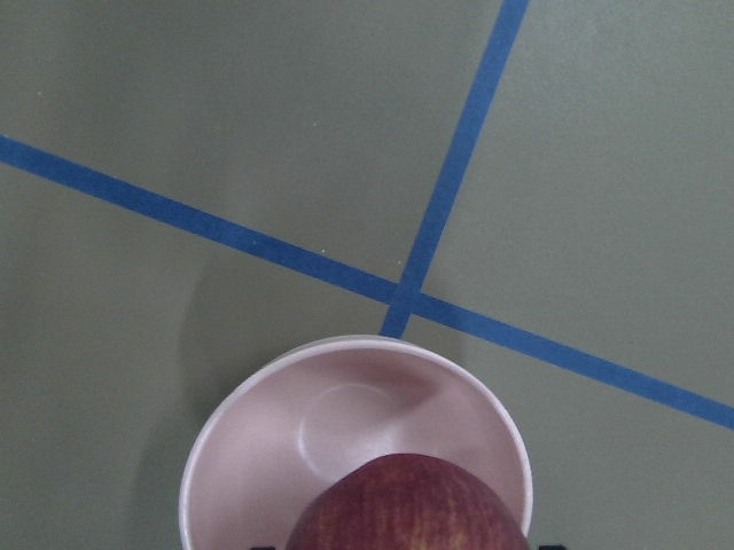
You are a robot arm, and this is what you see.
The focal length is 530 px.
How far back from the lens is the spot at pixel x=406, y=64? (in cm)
21 centimetres

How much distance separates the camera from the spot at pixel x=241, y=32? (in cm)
21 centimetres

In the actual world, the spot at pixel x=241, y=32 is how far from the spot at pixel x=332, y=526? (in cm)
18 centimetres

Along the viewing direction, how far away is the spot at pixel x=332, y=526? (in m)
0.14 metres

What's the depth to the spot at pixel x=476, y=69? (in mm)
217 millimetres

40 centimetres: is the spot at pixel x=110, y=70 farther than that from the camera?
no

